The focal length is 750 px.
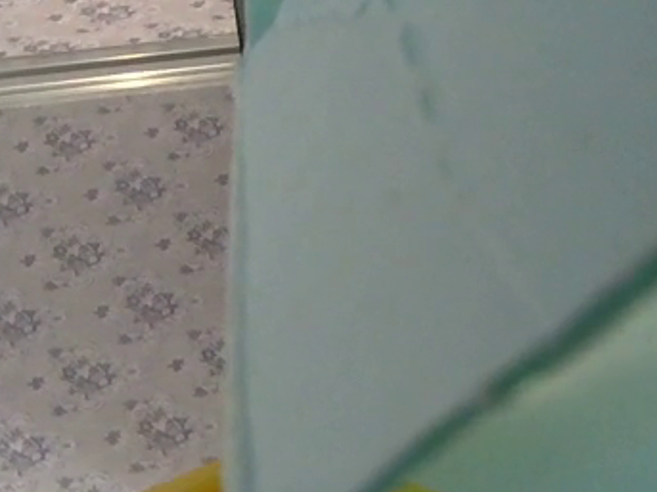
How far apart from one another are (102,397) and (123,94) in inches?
11.85

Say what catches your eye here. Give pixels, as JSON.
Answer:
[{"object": "paper box", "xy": [477, 131]}]

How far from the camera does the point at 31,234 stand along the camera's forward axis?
70.3 centimetres

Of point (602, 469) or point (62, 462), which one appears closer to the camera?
point (602, 469)

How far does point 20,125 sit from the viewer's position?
724mm

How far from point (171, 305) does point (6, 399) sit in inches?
6.76

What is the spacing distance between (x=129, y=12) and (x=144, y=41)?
5.7 centimetres

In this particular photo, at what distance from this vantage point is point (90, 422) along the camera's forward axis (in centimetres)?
67.6

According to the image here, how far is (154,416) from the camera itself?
0.685 m

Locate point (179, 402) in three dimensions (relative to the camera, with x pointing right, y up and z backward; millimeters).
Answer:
(-139, -145, -691)

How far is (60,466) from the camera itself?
66.4cm

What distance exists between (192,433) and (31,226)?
0.251 meters

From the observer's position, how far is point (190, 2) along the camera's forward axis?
26.18 inches

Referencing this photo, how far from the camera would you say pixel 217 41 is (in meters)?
0.736

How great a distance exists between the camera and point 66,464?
26.20 inches

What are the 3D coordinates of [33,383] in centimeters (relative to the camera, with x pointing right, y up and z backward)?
(-27.2, -12.7, -67.6)
